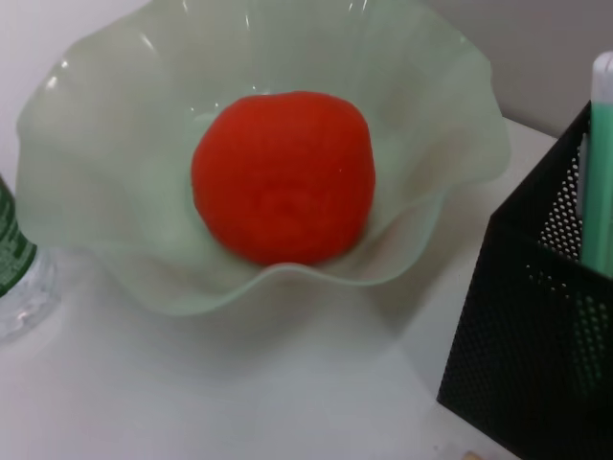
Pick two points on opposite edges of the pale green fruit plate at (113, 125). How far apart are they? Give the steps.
Actual span ≈ 20.4 cm
Opposite edges: (20, 157), (508, 157)
Apparent span = 508 − 20 = 488 px
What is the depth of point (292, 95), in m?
0.24
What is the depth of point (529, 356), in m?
0.17
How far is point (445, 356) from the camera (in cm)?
24.0
